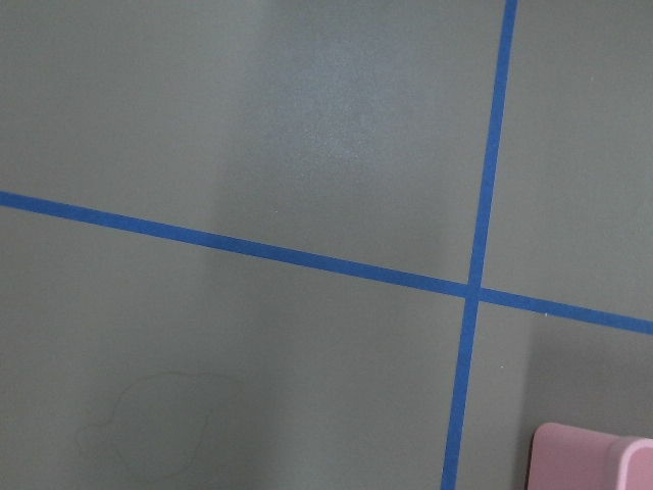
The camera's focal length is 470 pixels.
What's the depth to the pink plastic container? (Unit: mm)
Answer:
285 mm
